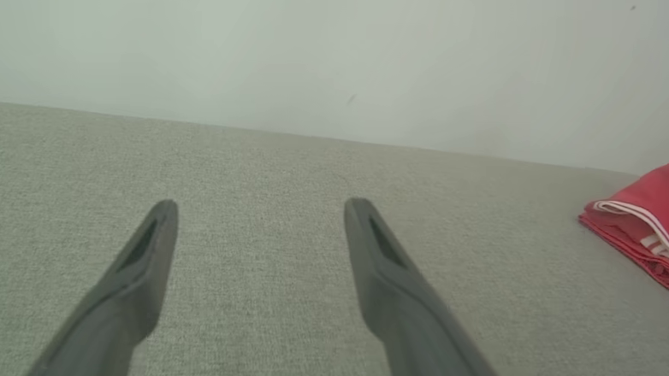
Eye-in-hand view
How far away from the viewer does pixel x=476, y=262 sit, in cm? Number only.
29.0
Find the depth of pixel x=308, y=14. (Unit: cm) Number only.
51.3
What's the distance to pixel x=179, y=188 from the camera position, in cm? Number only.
26.4
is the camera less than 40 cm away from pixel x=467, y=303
yes
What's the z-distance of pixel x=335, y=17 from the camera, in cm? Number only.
52.5
